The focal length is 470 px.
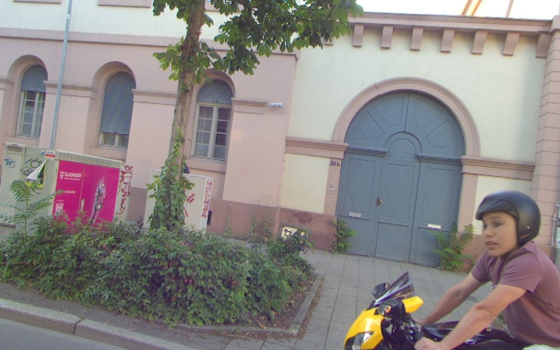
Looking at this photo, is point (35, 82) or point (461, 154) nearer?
point (461, 154)

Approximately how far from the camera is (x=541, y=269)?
232 cm

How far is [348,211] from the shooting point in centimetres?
1137

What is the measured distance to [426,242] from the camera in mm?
11017

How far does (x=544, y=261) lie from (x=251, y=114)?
30.5 feet

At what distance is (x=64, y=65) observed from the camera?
475 inches

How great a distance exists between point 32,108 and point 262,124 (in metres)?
6.99

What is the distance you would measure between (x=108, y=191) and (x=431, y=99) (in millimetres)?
7616

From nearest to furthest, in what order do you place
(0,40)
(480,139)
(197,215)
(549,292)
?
(549,292) → (197,215) → (480,139) → (0,40)

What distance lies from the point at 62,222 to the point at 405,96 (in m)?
8.40

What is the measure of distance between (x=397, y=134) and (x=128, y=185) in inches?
248

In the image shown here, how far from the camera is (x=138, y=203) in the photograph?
38.0 feet

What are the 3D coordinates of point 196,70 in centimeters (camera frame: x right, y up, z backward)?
(-103, 123, -570)

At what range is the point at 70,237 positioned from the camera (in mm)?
5397

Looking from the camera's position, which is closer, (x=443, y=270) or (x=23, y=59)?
(x=443, y=270)

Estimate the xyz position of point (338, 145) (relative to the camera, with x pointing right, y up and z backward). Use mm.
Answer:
(1360, 663, -11163)

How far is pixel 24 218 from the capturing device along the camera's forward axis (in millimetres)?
5038

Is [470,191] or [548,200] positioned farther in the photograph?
[470,191]

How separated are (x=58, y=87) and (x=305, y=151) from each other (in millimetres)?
6724

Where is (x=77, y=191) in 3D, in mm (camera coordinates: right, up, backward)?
(-2933, -227, -6611)

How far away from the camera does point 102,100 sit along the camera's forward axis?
1241 cm

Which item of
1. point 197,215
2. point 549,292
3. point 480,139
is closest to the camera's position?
point 549,292

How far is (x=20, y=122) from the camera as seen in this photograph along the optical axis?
42.6 feet
